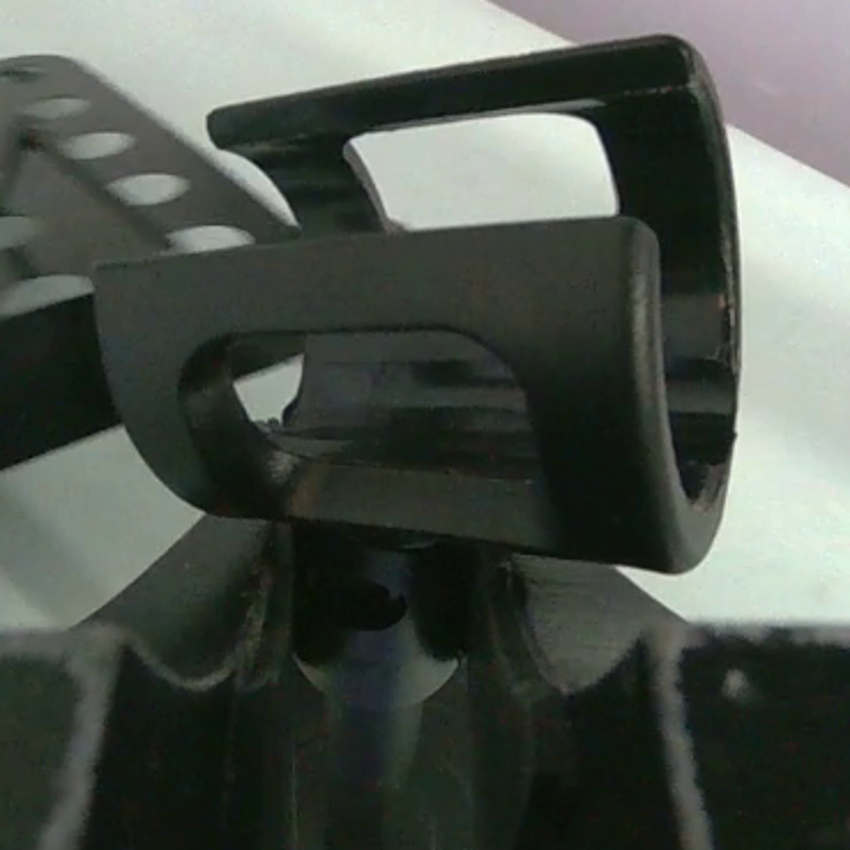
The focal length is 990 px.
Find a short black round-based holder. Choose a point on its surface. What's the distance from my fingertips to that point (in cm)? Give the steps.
Where the fingertips would meet: at (409, 453), depth ≈ 14.9 cm
Short black round-based holder: at (560, 480), depth ≈ 8.0 cm
Forward = object depth - fingertip depth = 8.0 - 14.9 = -6.9 cm
Right of the fingertips ≈ 1.3 cm
Down from the fingertips ≈ -0.6 cm
Distance = √(forward² + right² + down²) = √((-6.9)² + 1.3² + (-0.6)²) = 7.0 cm
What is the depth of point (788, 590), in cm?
30.9
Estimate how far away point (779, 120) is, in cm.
49.3
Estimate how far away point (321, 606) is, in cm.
8.2
